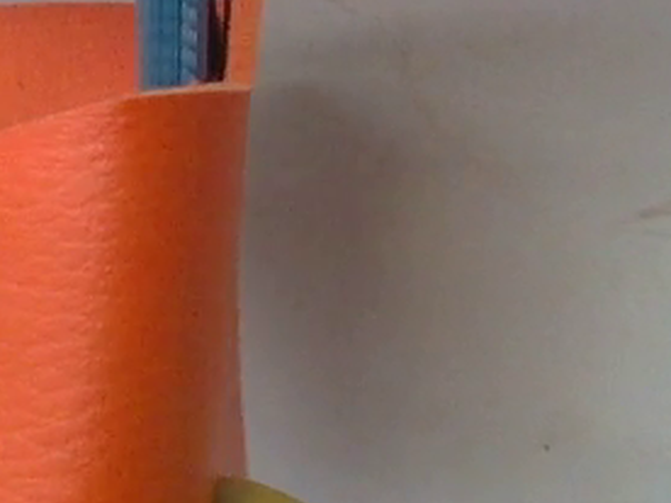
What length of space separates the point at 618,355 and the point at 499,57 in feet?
0.154

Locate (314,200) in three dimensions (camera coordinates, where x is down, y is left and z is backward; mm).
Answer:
(-9, 4, -172)

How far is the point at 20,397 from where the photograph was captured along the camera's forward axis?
0.065m

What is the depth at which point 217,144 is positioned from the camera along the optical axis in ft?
0.229

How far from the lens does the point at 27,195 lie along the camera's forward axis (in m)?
0.065

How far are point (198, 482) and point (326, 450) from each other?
0.104 meters

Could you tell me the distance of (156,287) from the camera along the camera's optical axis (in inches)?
2.64

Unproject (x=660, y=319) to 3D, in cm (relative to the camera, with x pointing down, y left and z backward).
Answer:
(0.9, -4.3, -14.0)

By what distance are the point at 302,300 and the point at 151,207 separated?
110 millimetres

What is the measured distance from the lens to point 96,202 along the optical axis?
2.56 inches

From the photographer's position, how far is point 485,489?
0.157m

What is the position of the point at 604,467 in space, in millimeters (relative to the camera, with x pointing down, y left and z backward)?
(31, -37, -146)

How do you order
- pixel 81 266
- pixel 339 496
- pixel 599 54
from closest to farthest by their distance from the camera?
pixel 81 266 → pixel 599 54 → pixel 339 496

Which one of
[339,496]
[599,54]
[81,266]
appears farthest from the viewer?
[339,496]

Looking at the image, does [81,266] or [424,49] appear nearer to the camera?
[81,266]

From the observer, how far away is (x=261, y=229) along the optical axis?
18.0cm

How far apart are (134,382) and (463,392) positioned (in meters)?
0.098

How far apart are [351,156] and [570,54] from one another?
0.041m

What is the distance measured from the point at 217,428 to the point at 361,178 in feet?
0.316

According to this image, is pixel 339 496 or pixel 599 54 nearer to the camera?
pixel 599 54

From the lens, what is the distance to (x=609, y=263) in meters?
0.143

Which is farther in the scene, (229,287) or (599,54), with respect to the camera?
(599,54)

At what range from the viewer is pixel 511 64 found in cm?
14.9
